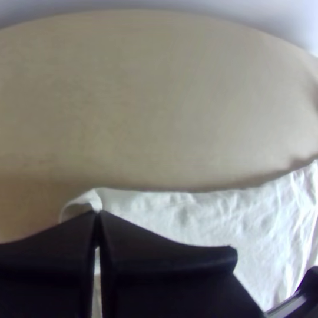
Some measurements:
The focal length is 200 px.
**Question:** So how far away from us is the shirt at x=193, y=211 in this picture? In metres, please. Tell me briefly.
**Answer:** 0.151 m from the camera.

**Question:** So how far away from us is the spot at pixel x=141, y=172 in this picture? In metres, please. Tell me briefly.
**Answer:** 0.145 m from the camera.

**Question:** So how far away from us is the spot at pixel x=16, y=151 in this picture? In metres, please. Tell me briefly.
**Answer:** 0.119 m from the camera.

